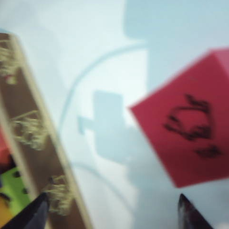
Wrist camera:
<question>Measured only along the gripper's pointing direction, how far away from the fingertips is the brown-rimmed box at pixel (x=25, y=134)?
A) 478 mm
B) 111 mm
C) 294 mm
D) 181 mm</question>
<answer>B</answer>
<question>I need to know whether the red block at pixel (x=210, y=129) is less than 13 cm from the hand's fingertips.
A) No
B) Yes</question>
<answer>B</answer>
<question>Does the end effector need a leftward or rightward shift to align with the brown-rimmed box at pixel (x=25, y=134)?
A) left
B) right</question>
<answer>A</answer>
